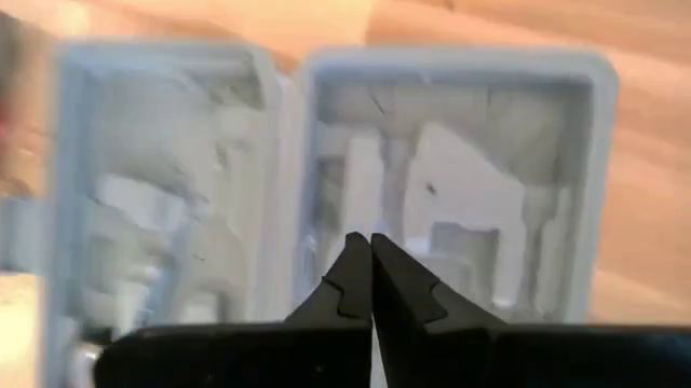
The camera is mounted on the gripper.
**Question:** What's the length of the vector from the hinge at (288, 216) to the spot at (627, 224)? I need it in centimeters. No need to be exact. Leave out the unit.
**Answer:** 14

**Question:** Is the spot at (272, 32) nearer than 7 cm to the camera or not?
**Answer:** no

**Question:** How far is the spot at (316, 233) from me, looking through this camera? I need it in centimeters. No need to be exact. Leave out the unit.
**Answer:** 17

